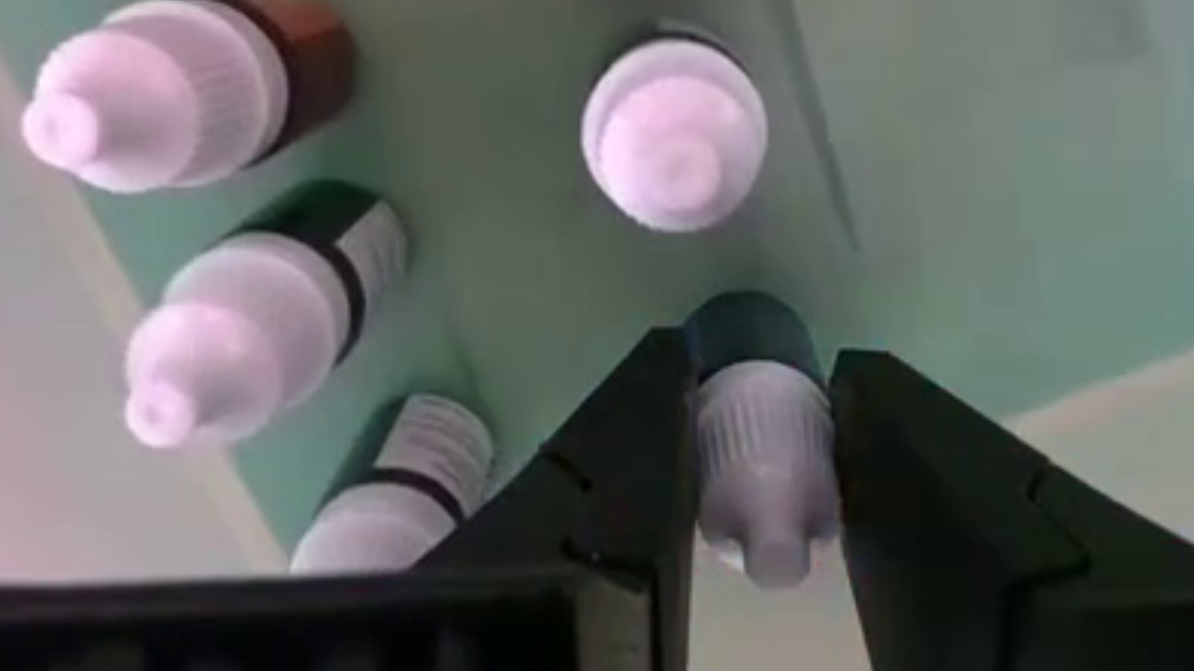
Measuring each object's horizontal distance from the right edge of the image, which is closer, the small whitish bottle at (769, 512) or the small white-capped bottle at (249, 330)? The small whitish bottle.
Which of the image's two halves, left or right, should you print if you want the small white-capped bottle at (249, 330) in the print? Left.
